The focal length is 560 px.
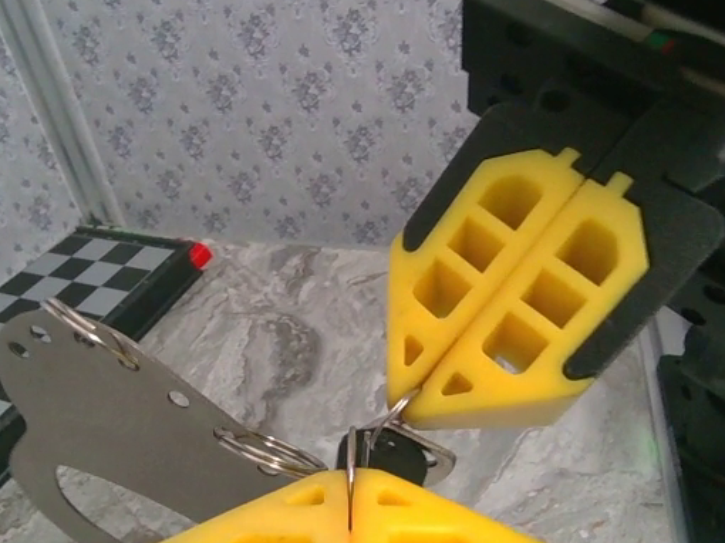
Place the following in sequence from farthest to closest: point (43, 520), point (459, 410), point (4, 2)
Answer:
point (4, 2), point (43, 520), point (459, 410)

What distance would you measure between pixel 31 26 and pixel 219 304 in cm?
43.9

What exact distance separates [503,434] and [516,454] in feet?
0.07

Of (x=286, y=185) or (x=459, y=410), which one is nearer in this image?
(x=459, y=410)

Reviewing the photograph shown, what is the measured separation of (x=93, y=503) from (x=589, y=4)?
17.92 inches

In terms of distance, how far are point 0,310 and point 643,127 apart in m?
0.63

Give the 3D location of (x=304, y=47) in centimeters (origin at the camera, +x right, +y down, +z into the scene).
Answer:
(-6.6, -25.4, 64.1)

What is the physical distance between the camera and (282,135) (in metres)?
0.71

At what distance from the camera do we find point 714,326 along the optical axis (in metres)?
0.15

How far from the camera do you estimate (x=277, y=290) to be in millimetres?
622

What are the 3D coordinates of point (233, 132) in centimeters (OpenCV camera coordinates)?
(-16.8, -18.0, 72.8)

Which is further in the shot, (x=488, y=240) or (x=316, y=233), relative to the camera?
(x=316, y=233)

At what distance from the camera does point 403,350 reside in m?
0.12

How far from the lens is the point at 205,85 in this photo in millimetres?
700

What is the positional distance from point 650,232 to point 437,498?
0.214ft

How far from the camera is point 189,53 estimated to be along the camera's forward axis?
2.232ft

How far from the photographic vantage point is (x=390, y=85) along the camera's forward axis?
2.110 feet

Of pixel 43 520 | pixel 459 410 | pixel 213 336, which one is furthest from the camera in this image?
pixel 213 336

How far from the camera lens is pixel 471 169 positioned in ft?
0.40

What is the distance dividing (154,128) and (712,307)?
0.74 meters

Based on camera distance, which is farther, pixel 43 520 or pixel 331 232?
pixel 331 232

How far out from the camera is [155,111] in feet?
2.42

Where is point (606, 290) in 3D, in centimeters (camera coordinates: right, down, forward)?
(4.6, 0.4, 10.8)
